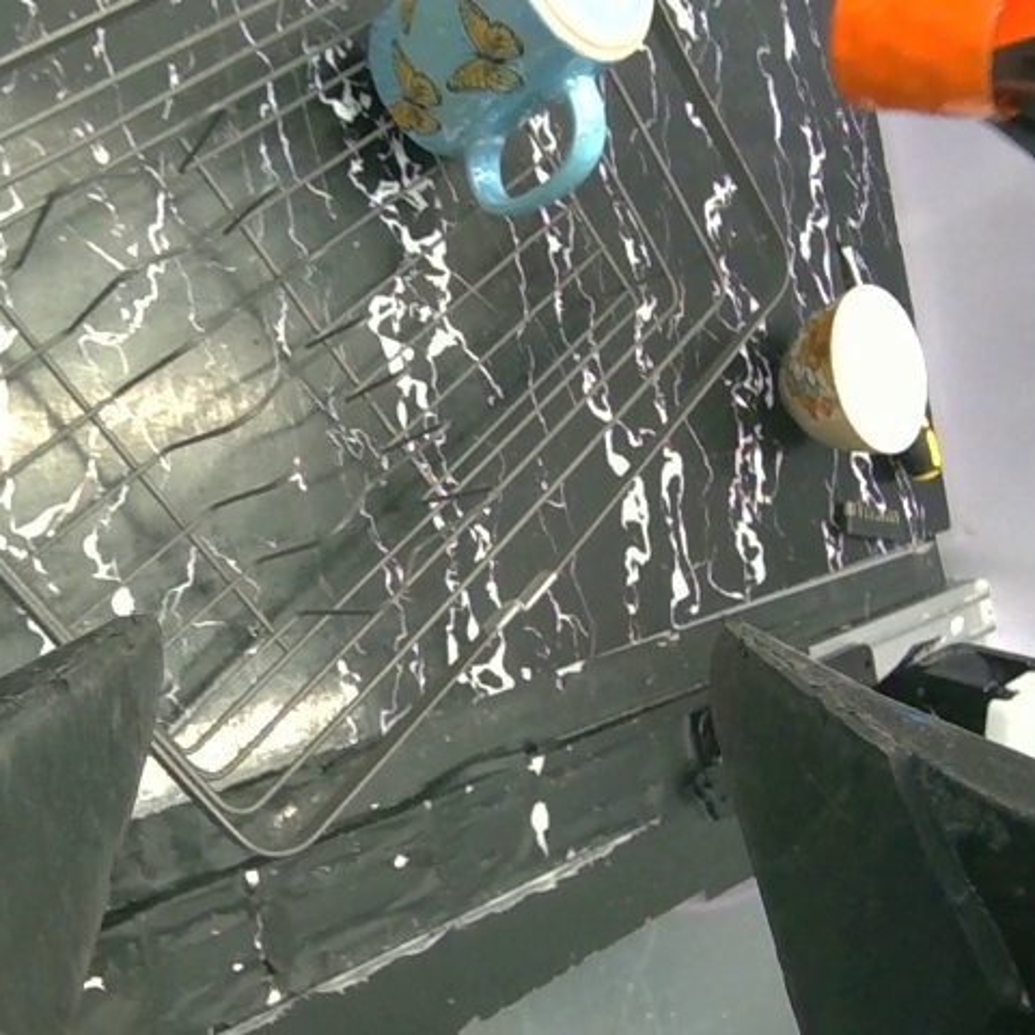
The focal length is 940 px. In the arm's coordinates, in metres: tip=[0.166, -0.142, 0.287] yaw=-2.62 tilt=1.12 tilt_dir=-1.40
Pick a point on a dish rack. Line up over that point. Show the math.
Dish rack: at (261, 464)
Spot straight below the gripper: (39, 639)
Error right in the image ≈ 0.093 m
Error up in the image ≈ 0.082 m
Image right, in the arm's axes = (cos(yaw), sin(yaw)) = (cos(-2.62), sin(-2.62)) = (-0.867, -0.498)
Image up, in the arm's axes = (-sin(yaw), cos(yaw)) = (0.498, -0.867)
Move = error right × image right + error up × image up = 0.093 × (-0.867, -0.498) + 0.082 × (0.498, -0.867) = (-0.040, -0.117) m
Goal = tip + move = (0.166, -0.142) + (-0.040, -0.117) = (0.126, -0.259) m
Distance to move = √((-0.040)² + (-0.117)²) = 0.124 m
Lined up before the move (within 0.02 m)? 0.124 ≥ 0.02, so no
